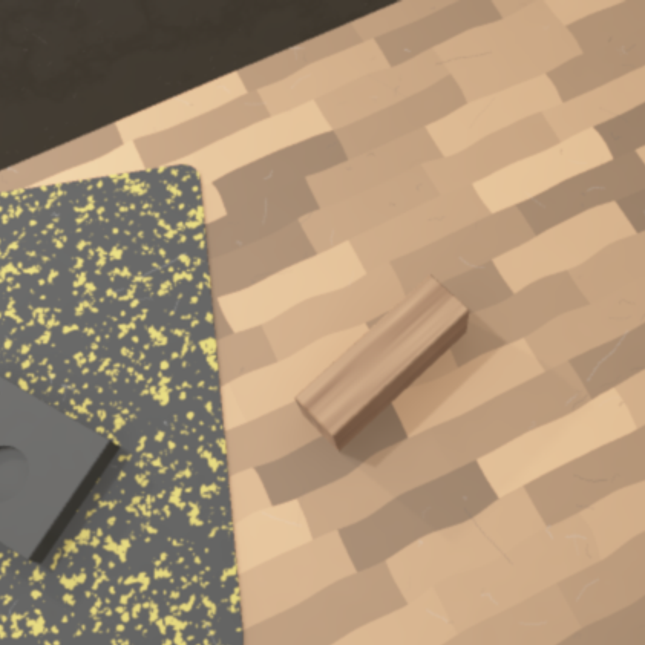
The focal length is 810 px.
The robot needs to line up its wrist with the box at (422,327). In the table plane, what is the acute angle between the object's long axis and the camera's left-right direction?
42 deg
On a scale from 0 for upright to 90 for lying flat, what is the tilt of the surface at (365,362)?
90 deg
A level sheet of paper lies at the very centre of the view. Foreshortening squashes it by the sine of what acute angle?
66 deg
